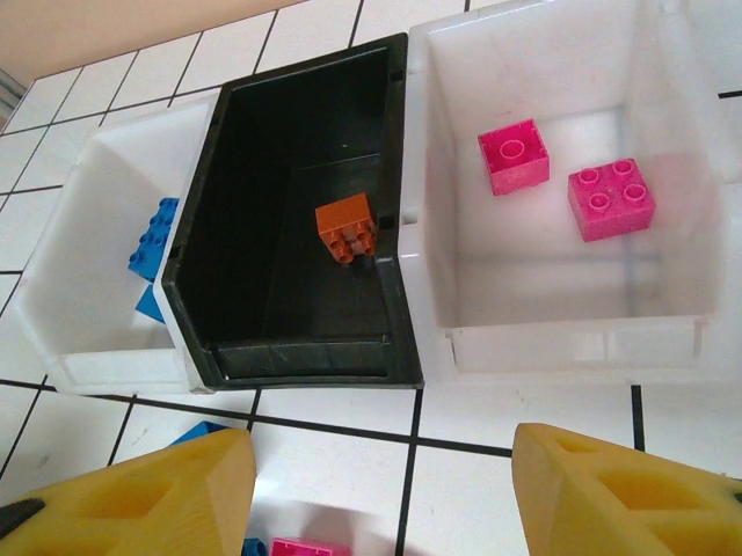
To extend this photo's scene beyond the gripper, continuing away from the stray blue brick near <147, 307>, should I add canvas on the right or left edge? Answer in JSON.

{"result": "right"}

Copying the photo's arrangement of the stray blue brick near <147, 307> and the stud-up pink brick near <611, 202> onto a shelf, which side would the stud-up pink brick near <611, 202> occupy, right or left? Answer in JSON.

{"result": "right"}

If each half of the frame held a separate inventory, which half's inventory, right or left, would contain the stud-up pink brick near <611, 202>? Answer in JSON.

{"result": "right"}

